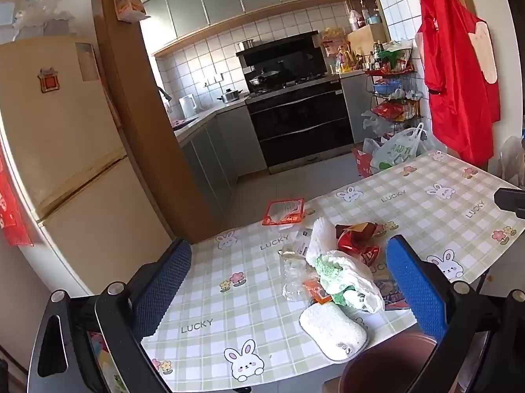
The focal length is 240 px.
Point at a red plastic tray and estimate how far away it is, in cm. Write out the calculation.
Position in the image: (284, 212)
Edge pixels: (265, 214), (304, 211)
Span in pixels = √((304 - 265)² + (214 - 211)²) = 39 px
Real span ≈ 13.1 cm
Depth = focal length × real span / span in pixels = 240 × 13.1 / 39 = 80.6 cm
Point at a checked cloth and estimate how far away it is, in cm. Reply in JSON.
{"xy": [426, 198], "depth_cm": 67.4}
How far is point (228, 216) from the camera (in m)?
1.914
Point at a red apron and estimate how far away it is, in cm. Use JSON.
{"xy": [457, 73], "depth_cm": 77.1}
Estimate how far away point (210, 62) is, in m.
2.539
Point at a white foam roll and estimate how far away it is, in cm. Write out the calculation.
Position in the image: (320, 235)
Edge pixels: (310, 239), (337, 246)
Span in pixels = √((337 - 310)² + (246 - 239)²) = 28 px
Real span ≈ 6.3 cm
Depth = focal length × real span / span in pixels = 240 × 6.3 / 28 = 54.0 cm
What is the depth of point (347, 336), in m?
0.355
